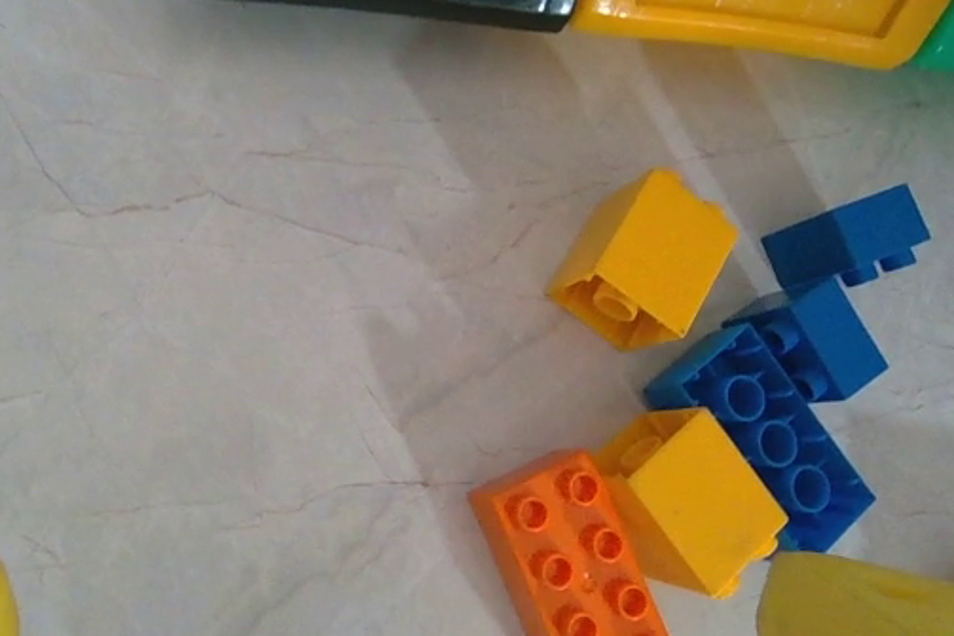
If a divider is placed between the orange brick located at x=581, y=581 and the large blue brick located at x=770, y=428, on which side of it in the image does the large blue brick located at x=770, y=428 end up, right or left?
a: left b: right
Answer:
b
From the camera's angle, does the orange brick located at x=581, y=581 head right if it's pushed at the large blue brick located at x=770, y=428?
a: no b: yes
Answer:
b
